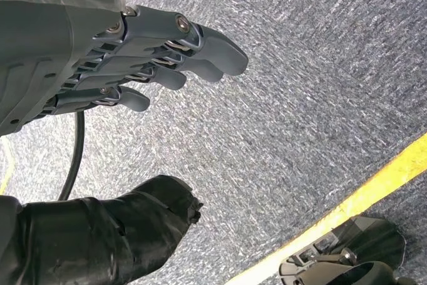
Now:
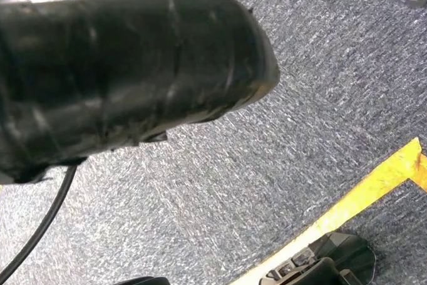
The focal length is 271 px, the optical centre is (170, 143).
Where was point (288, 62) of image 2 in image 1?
[307, 36]
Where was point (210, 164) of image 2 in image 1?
[223, 148]
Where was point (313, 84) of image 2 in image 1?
[336, 59]
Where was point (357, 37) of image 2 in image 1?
[387, 3]
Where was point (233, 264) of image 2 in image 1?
[251, 249]
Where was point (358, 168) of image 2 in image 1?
[386, 149]
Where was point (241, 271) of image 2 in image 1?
[259, 256]
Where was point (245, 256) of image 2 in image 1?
[264, 241]
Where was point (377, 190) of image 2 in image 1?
[407, 171]
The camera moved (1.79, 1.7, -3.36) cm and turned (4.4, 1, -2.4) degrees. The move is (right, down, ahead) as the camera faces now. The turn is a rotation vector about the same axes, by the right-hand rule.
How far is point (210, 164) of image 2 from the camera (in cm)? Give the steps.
Match in image 1: (223, 148)
Lens distortion: small
With the camera's turn undone = (223, 148) rotated by (-4.4, -1, 2.4) degrees = (218, 171)
Parallax in x = 218 − 210 = 8 px, too small to triangulate
Estimated depth ≈ 78.2 cm
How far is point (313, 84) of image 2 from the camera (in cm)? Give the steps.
Match in image 1: (336, 59)
Lens distortion: small
With the camera's turn undone = (336, 59) rotated by (-4.4, -1, 2.4) degrees = (329, 89)
Parallax in x = 329 − 313 = 16 px
Pixels from centre = 329 − 170 = 159 px
Depth = (focal length × move right − pixels from centre × move ahead) / parallax = (271 × 1.79 − 159 × (-3.36)) / 16 = (485.09 − (-534.24)) / 16 = 1019.33 / 16 = 63.7 cm
